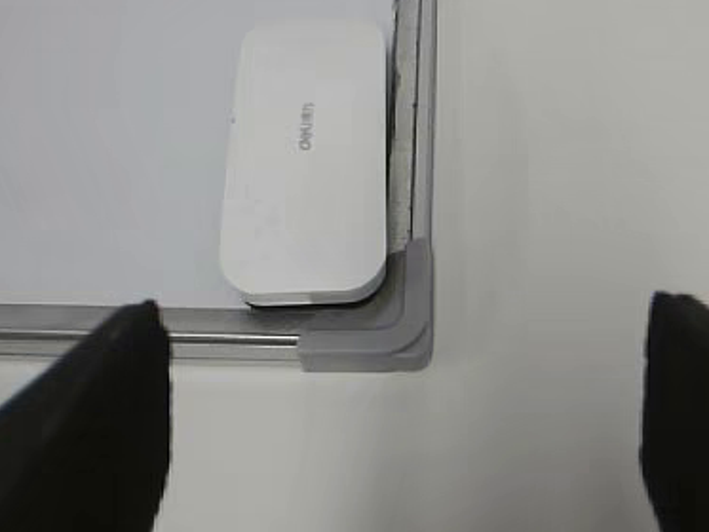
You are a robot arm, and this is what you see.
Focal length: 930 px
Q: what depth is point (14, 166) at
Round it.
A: 16 inches.
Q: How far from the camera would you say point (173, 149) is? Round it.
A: 16 inches.
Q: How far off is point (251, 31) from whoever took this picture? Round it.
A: 16 inches.
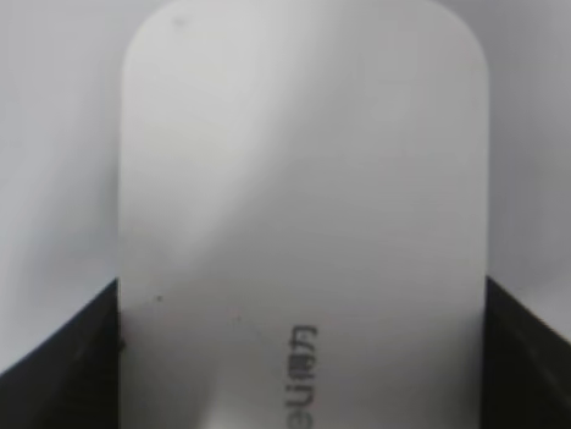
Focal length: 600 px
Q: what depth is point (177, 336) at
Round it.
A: 4 inches.
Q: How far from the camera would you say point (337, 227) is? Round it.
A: 4 inches.
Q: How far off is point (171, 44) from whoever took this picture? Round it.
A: 4 inches.
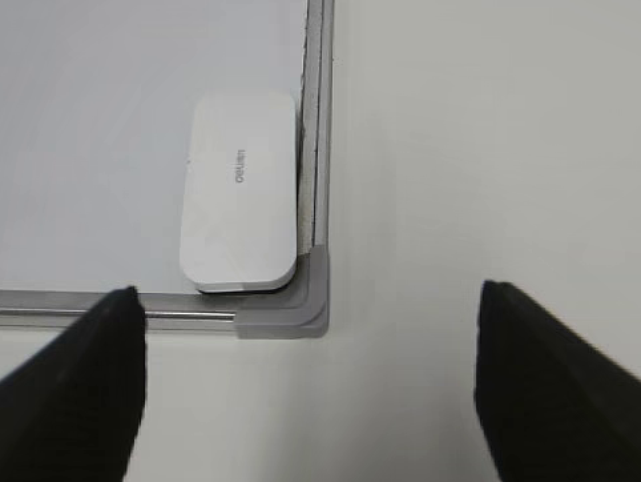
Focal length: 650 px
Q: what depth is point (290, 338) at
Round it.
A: 14 inches.
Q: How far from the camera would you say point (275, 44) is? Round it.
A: 18 inches.
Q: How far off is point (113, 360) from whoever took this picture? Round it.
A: 4 inches.
